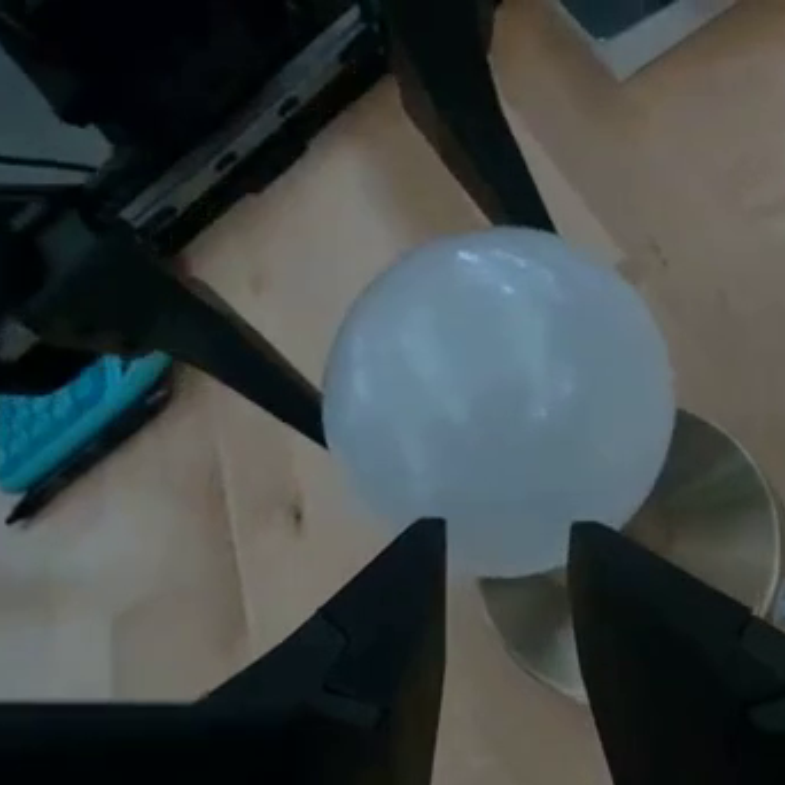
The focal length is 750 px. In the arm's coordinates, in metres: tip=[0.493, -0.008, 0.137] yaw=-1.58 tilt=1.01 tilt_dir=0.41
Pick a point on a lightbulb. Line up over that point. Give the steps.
Lightbulb: pixel (499, 389)
Where the gripper would land: (539, 567)
Offset right in the image: about 0.004 m
Offset up in the image: about 0.023 m
Image right, in the arm's axes = (cos(yaw), sin(yaw)) = (cos(-1.58), sin(-1.58)) = (-0.009, -1.000)
Image up, in the arm's axes = (-sin(yaw), cos(yaw)) = (1.000, -0.009)
Move = offset right * image right + offset up * image up = 0.004 * (-0.009, -1.000) + 0.023 * (1.000, -0.009) = (0.023, -0.004) m
Target = tip + move = (0.493, -0.008) + (0.023, -0.004) = (0.516, -0.012) m
Length of the move = sqrt(0.023^2 + (-0.004)^2) = 0.023 m
Lined up to begin with (within 0.02 m)? 0.023 >= 0.02, so no
